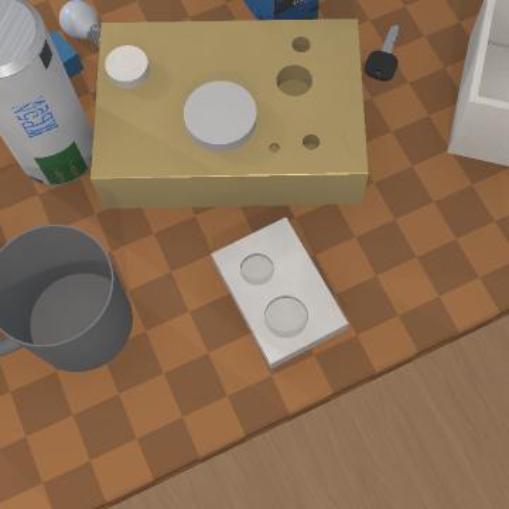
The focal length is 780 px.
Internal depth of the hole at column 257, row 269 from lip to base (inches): 0.2
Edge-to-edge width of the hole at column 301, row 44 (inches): 0.5
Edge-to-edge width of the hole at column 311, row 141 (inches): 0.4
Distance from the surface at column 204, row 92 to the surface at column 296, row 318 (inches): 6.0
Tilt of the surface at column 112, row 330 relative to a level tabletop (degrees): 88
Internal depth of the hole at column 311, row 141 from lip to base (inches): 0.5
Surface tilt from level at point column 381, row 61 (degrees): 0
